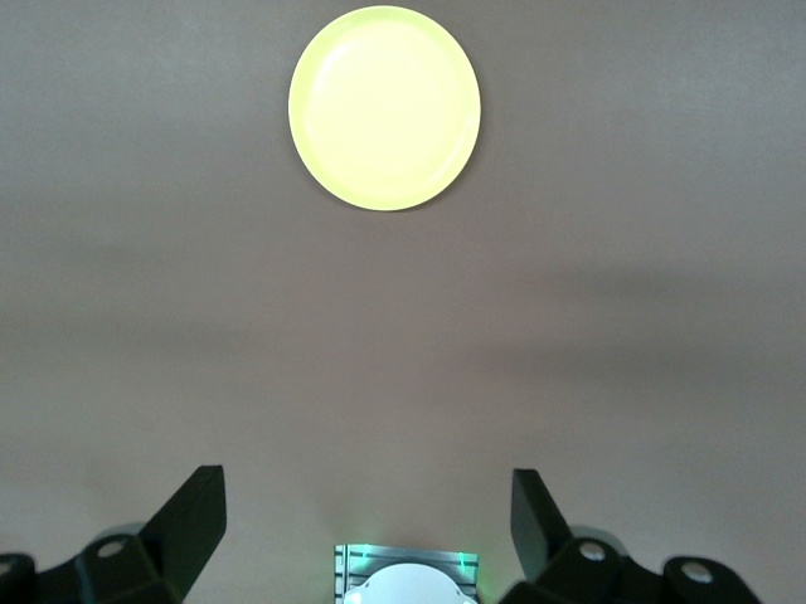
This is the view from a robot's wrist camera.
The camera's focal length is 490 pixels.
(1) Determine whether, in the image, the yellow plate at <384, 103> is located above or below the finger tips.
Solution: above
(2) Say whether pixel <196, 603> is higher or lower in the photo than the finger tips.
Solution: lower
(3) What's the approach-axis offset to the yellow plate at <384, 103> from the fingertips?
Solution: 34.2 cm
